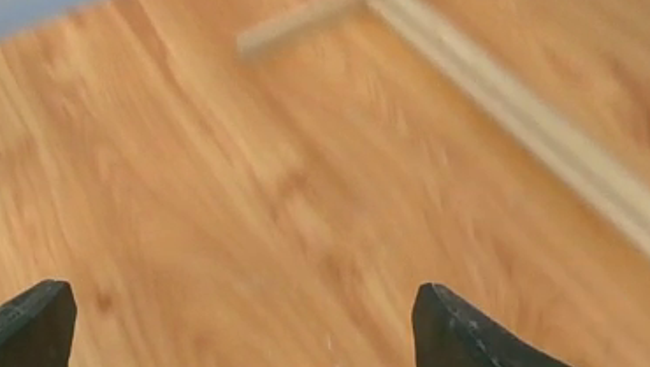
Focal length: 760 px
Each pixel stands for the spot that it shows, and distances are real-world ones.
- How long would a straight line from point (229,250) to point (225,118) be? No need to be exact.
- 14 cm
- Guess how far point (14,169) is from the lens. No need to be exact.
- 62 cm
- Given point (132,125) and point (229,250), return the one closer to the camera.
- Point (229,250)
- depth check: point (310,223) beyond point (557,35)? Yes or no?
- No
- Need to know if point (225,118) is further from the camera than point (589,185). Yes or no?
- Yes
